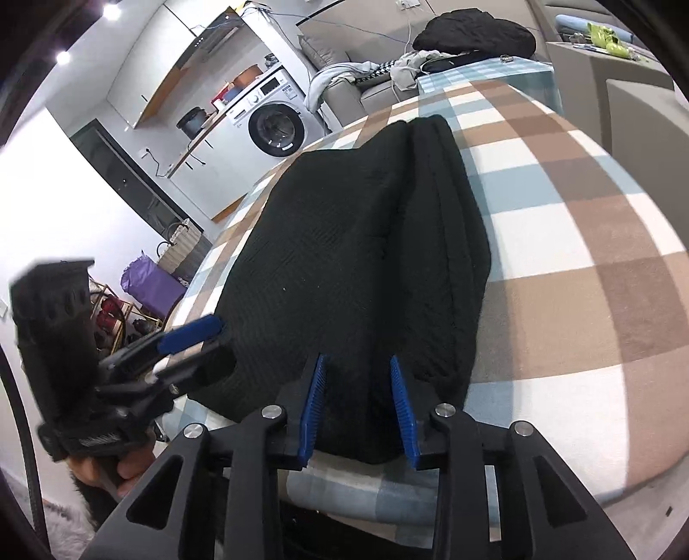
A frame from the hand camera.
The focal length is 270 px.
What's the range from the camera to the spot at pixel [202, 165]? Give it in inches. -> 90.2
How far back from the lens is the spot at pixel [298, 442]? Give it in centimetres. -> 6.8
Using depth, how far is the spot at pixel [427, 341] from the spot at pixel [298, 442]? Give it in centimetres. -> 8.1
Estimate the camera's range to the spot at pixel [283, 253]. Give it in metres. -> 0.205
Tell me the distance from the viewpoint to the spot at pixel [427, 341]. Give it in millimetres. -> 127
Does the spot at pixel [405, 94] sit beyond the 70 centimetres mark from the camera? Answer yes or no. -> yes
